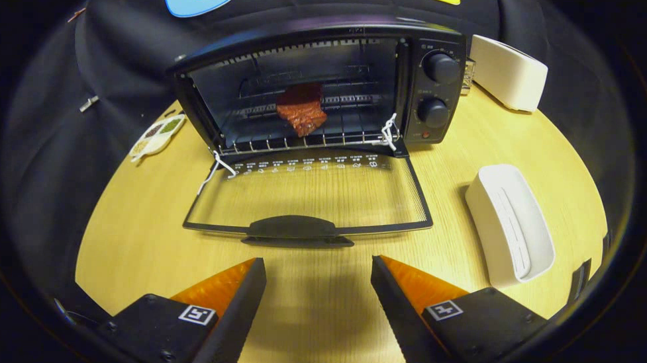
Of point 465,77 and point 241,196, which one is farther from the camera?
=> point 465,77
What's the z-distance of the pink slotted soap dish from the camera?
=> not in this picture
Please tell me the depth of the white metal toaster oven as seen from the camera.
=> white metal toaster oven not found
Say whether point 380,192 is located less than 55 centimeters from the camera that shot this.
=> yes
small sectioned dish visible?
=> yes
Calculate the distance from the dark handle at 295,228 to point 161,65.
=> 80.0 centimeters
